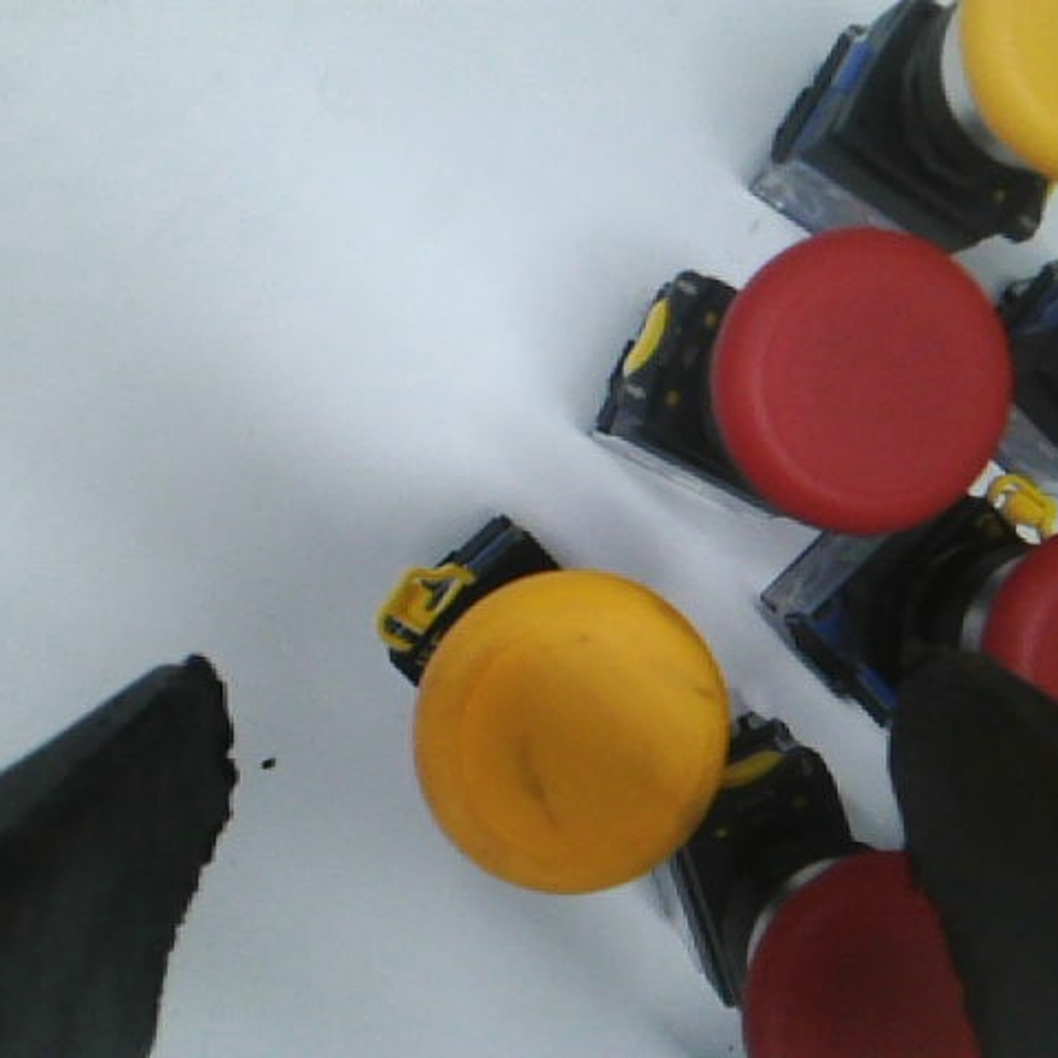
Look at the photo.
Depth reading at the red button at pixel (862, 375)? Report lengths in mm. around 134 mm
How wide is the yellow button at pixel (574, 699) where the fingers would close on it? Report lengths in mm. around 39 mm
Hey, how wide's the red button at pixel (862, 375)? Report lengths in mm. around 38 mm
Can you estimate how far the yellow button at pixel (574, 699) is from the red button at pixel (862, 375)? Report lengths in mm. around 54 mm
